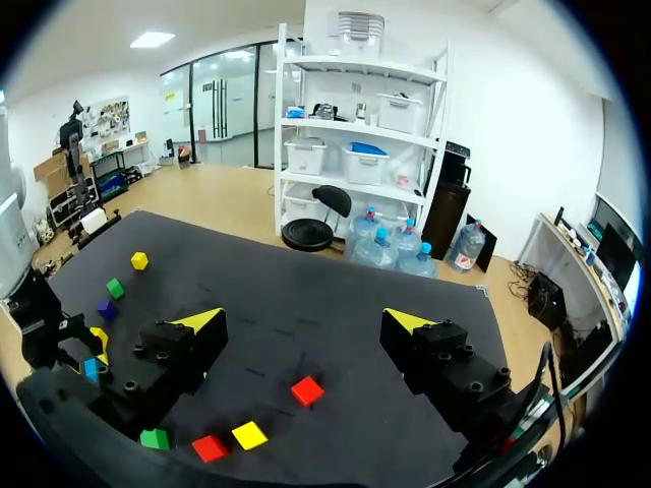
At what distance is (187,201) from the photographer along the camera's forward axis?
2.359 meters

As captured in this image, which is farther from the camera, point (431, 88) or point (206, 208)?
point (206, 208)

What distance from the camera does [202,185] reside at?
109.76 inches

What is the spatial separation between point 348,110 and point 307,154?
61.8 centimetres

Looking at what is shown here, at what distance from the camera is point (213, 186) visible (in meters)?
2.770

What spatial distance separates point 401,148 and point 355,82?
0.687 meters

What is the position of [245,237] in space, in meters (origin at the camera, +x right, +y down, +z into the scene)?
(-0.575, 0.007, 1.834)

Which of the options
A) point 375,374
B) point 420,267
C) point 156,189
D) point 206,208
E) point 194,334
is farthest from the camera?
point 156,189

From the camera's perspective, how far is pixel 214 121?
10.412 feet

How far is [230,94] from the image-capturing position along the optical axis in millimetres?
2849

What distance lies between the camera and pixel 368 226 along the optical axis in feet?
4.390

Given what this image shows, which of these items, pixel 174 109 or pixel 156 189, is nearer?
pixel 156 189

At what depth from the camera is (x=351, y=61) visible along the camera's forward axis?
1026 millimetres

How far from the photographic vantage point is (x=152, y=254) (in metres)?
0.443

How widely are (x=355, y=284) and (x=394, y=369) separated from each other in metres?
0.196

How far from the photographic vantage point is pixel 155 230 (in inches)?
20.94

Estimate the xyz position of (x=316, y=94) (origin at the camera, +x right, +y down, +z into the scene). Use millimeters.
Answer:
(50, -1241, 1574)

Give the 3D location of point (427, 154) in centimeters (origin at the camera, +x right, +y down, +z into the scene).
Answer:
(97.5, -69.2, 151.4)

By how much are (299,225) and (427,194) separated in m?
0.898

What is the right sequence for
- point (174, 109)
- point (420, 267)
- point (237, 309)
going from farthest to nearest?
point (174, 109) > point (420, 267) > point (237, 309)

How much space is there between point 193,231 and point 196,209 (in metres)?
1.945

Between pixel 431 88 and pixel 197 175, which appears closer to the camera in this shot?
pixel 431 88

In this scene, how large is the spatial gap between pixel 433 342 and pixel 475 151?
199.7 centimetres
